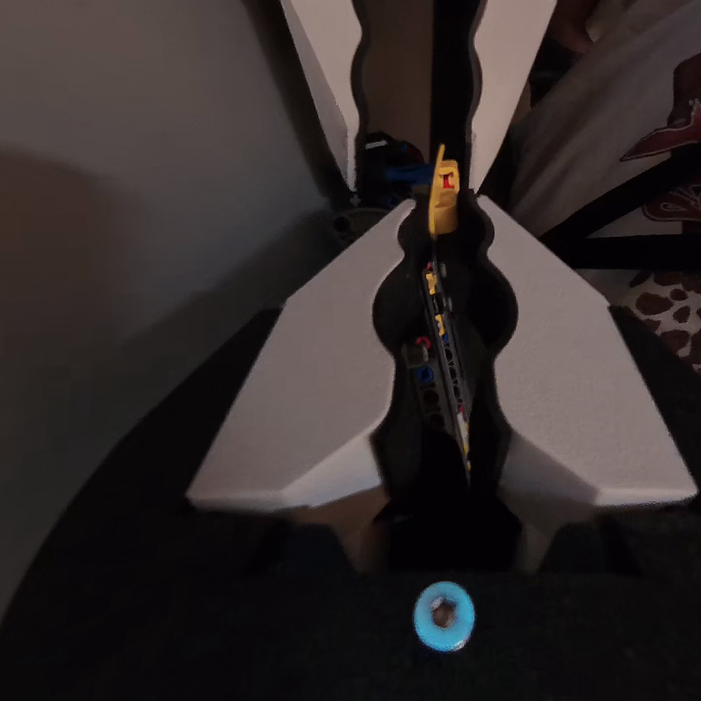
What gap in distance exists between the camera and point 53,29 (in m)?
0.111

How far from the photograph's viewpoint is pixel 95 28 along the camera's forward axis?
0.118 m

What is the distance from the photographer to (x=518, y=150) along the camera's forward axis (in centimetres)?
28.5

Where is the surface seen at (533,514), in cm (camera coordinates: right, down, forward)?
(2.6, 2.2, 7.2)

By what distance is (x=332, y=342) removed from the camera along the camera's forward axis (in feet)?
0.299

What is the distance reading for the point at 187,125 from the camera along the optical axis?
140 millimetres

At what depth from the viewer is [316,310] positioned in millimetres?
98

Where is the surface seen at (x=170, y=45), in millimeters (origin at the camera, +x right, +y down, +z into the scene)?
(-46, -81, 133)

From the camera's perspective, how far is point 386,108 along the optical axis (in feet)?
0.737

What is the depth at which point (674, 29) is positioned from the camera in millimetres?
202

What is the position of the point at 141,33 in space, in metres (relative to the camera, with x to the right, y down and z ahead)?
(-0.050, -0.080, 0.126)

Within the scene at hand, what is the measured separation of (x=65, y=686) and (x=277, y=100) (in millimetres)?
157

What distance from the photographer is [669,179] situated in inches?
7.16
